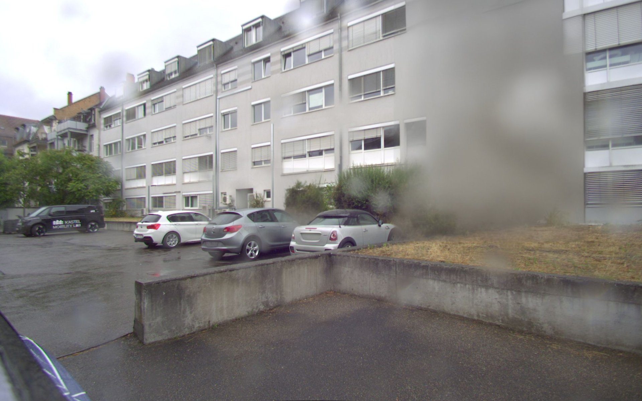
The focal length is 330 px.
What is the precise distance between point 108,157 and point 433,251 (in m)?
41.3

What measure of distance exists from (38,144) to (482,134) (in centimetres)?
5555

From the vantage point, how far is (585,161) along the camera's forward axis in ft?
43.3

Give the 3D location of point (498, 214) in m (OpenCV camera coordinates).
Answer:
(8.11, 0.63, 14.81)

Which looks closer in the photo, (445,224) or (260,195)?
(445,224)

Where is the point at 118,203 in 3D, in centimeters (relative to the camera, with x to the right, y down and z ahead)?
(-1953, 43, 3291)

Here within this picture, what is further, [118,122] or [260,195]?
[118,122]

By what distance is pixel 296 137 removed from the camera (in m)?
21.7

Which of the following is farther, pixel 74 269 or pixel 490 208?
pixel 490 208

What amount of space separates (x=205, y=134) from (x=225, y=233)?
1935cm

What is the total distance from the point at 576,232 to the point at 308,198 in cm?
1431

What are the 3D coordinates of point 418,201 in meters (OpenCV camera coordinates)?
(5.08, 0.08, 16.46)

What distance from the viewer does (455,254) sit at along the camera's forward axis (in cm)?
553

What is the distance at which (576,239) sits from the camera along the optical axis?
731cm

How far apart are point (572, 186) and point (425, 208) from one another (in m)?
5.82

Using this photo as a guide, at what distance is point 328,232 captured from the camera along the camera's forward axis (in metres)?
7.86

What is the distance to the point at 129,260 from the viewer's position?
10.3 metres

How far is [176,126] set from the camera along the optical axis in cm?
2990

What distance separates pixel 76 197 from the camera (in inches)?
1263

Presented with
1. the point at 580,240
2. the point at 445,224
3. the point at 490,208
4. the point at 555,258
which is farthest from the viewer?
the point at 490,208

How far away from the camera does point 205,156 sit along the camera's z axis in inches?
1079

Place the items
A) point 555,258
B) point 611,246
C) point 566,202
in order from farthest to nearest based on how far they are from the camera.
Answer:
point 566,202
point 611,246
point 555,258

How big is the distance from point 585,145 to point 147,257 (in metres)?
17.5
